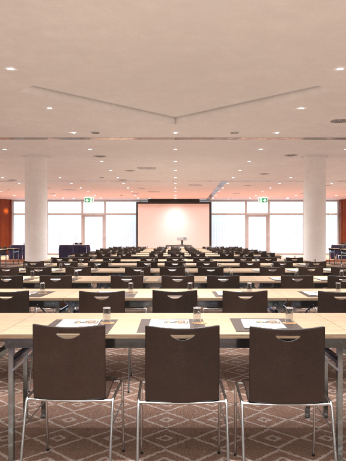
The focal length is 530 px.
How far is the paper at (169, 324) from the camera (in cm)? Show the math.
Opposite edges: (149, 323), (189, 324)
Actual span ≈ 28.9 cm
Apparent span = √((189 − 149)² + (324 − 323)²) = 40 px
Depth = focal length × actual span / apparent span = 530 × 28.9 / 40 = 382.9 cm
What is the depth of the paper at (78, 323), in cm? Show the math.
Opposite edges: (58, 323), (99, 322)
Actual span ≈ 29.2 cm
Apparent span = √((99 − 58)² + (323 − 322)²) = 41 px
Depth = focal length × actual span / apparent span = 530 × 29.2 / 41 = 377.5 cm
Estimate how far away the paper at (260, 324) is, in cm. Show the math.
Opposite edges: (241, 323), (283, 324)
Actual span ≈ 29.8 cm
Apparent span = √((283 − 241)² + (324 − 323)²) = 42 px
Depth = focal length × actual span / apparent span = 530 × 29.8 / 42 = 376.0 cm
